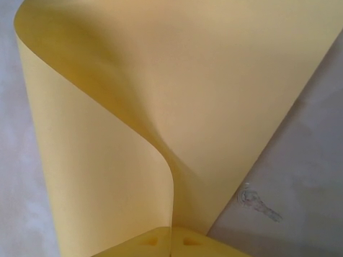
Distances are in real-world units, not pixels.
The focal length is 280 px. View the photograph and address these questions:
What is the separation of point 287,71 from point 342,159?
26 millimetres

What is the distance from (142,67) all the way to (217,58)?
0.083 feet

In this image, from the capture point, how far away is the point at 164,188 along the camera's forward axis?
0.303 ft

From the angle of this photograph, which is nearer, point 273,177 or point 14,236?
point 273,177

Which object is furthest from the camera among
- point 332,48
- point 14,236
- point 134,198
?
point 14,236

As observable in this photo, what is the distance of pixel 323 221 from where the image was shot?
0.074 m

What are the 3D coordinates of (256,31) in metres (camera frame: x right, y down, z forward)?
(0.023, -0.026, 0.076)

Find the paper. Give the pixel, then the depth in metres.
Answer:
(242, 81), 0.079 metres

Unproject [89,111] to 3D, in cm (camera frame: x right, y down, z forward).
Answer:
(-3.0, -0.6, 10.2)

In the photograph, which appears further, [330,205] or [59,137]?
[59,137]

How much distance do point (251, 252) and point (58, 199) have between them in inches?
2.97

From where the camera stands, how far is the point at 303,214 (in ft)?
0.249

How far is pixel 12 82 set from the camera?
120 mm

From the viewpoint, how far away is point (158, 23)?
8.9cm

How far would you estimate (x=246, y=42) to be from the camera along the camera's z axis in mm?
78

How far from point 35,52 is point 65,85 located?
19 millimetres

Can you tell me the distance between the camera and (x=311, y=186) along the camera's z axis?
0.075 meters

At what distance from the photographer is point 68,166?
0.108 meters
